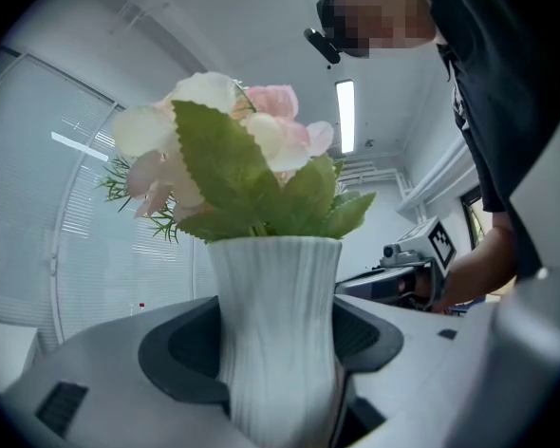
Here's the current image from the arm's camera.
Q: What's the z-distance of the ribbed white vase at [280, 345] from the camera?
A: 5.0 centimetres
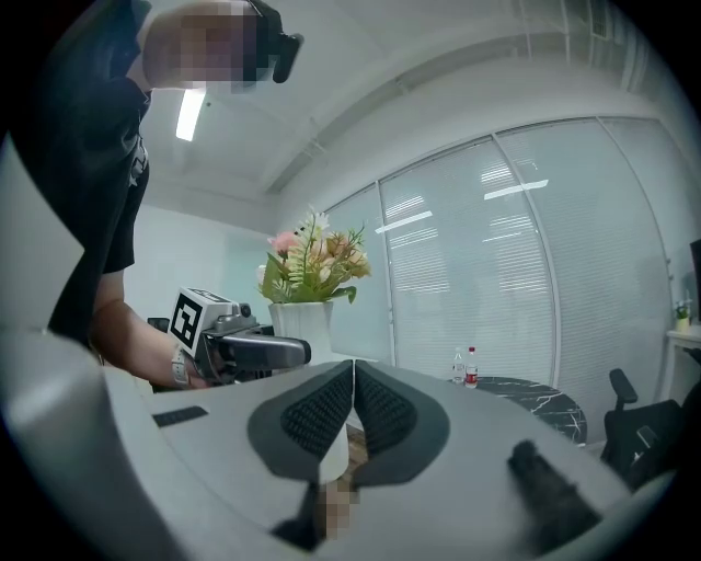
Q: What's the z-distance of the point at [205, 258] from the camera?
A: 189.2 centimetres
